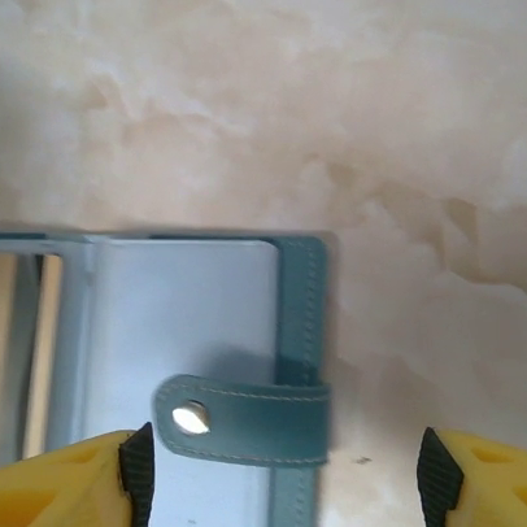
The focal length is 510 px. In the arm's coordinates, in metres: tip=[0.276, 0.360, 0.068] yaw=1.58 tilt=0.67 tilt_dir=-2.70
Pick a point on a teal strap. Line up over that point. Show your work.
Teal strap: at (262, 425)
Going straight down, the gripper lands at: (345, 413)
Offset right in the image ≈ -0.019 m
Offset up in the image ≈ -0.001 m
Image right, in the arm's axes = (cos(yaw), sin(yaw)) = (cos(1.58), sin(1.58)) = (-0.009, 1.000)
Image up, in the arm's axes = (-sin(yaw), cos(yaw)) = (-1.000, -0.009)
Move = offset right · image right + offset up · image up = -0.019 · (-0.009, 1.000) + (-0.001) · (-1.000, -0.009) = (0.001, -0.019) m
Goal = tip + move = (0.276, 0.360) + (0.001, -0.019) = (0.277, 0.341) m
Length of the move = √(0.001² + (-0.019)²) = 0.019 m
Already lined up (within 0.02 m)? 0.019 < 0.02, so yes
